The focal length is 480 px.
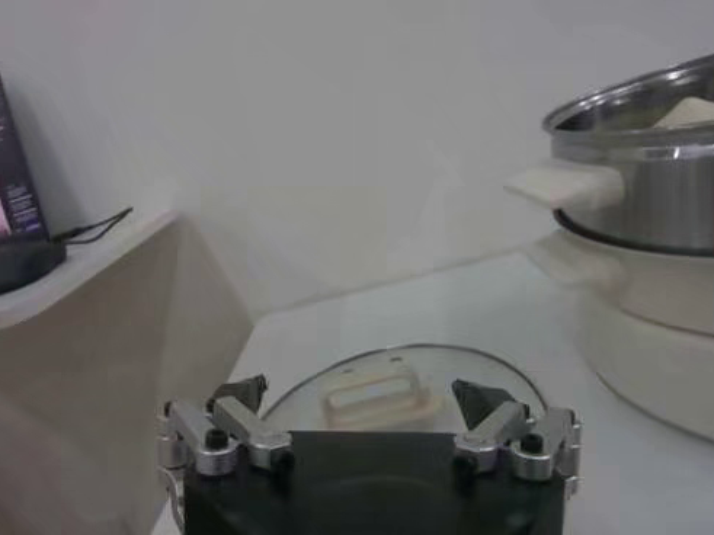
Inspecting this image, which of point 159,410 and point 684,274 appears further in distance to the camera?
point 159,410

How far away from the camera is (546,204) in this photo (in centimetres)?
30.7

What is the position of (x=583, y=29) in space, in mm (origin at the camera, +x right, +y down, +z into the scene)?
(281, -295, 599)

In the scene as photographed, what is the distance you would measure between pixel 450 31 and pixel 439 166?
172 millimetres

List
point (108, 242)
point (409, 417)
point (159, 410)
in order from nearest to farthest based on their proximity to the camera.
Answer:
point (409, 417), point (108, 242), point (159, 410)

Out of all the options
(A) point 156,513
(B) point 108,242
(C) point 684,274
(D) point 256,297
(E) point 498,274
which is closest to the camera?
(C) point 684,274

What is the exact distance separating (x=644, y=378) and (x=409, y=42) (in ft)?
1.58

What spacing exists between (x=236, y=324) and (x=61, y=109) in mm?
415

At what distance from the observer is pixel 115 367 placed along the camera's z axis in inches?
32.66

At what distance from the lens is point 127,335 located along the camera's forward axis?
31.75 inches

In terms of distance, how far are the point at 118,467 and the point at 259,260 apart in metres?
0.53

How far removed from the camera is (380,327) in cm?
61.3

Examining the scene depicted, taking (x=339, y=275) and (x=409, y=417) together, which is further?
(x=339, y=275)

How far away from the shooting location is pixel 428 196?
69.1cm

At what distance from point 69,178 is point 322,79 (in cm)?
42.1

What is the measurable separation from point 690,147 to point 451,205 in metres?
0.44

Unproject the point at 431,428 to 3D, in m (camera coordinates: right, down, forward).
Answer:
(0.063, 0.137, 0.408)

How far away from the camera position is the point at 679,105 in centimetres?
40.7

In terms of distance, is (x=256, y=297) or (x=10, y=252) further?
(x=256, y=297)

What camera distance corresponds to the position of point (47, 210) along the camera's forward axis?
2.435 ft

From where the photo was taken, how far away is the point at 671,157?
10.34 inches

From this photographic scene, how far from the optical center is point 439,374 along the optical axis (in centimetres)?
48.6

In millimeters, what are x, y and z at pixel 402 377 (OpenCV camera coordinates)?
(38, 94, 413)
